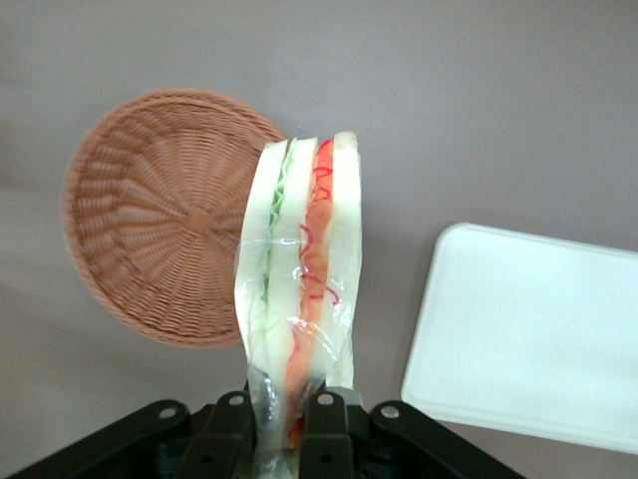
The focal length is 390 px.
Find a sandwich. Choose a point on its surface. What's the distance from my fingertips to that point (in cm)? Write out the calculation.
Where the fingertips would meet: at (292, 368), depth: about 16.3 cm
Sandwich: at (298, 299), depth: about 14.4 cm
Ahead = object depth - fingertip depth = 14.4 - 16.3 = -1.9 cm
Right of the fingertips: about 0.4 cm
Down from the fingertips: about -3.2 cm
Distance = sqrt(ahead^2 + right^2 + down^2) = sqrt((-1.9)^2 + 0.4^2 + (-3.2)^2) = 3.7 cm
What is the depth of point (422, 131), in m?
0.454
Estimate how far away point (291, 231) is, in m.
0.160
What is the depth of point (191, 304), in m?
0.495
